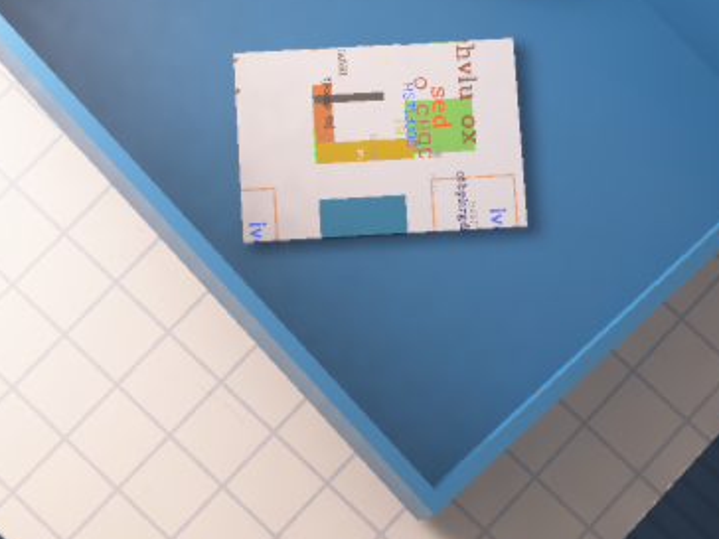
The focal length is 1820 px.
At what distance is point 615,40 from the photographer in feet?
4.484

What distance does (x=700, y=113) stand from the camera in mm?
1359

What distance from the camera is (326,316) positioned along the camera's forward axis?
4.369ft

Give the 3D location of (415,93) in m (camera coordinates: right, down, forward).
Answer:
(0.042, -0.130, 1.348)

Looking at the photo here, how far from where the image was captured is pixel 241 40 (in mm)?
1362

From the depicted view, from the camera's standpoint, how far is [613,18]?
1.369 metres

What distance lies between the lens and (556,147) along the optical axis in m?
1.354

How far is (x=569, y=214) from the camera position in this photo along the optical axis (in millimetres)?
1346

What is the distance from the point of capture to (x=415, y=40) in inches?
53.72

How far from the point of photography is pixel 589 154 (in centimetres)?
135.3
